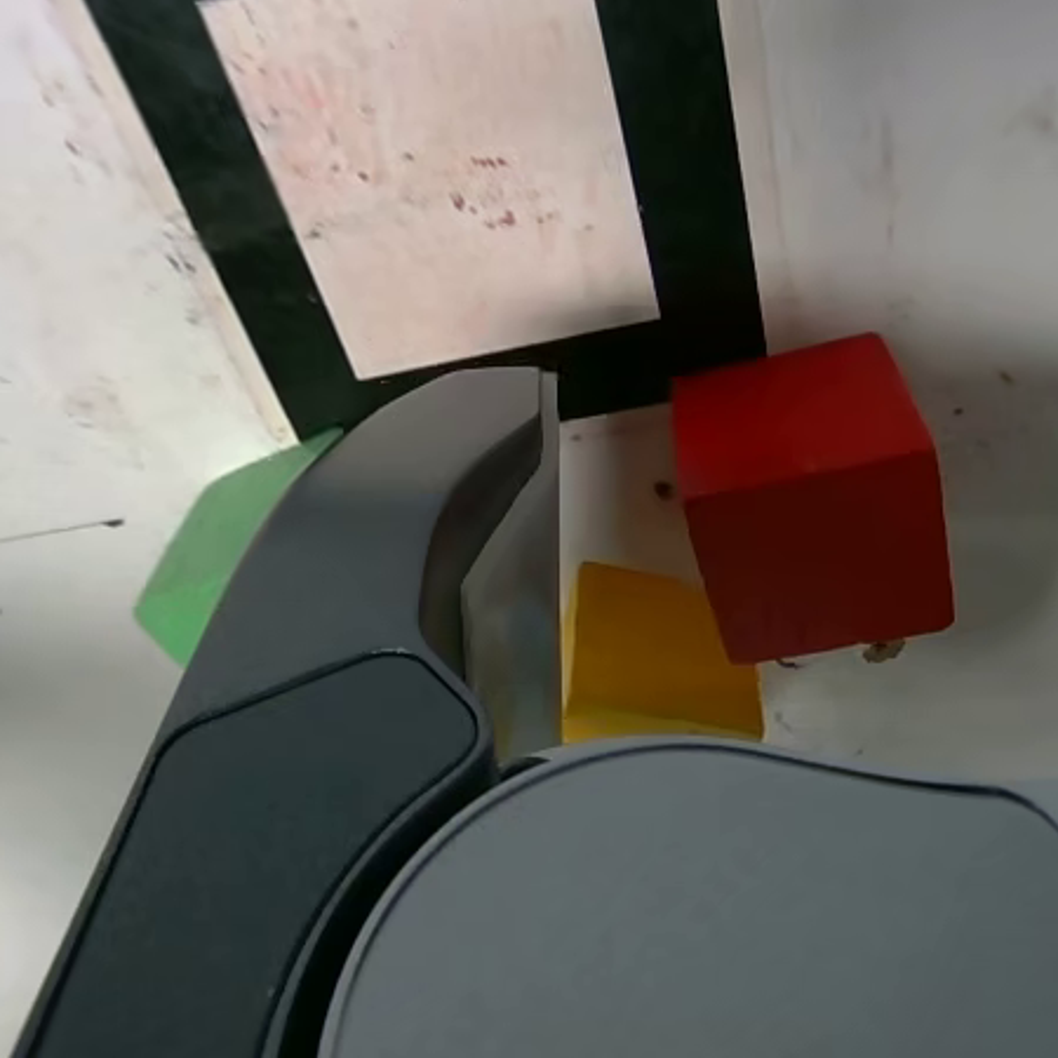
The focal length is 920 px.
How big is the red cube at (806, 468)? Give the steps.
Actual span ≈ 5.0 cm
Edges: (780, 356), (847, 642)
Span in the image = √((847 - 780)² + (642 - 356)²) = 294 px
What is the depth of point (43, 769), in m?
0.274
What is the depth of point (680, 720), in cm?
17.7
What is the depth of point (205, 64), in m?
0.147
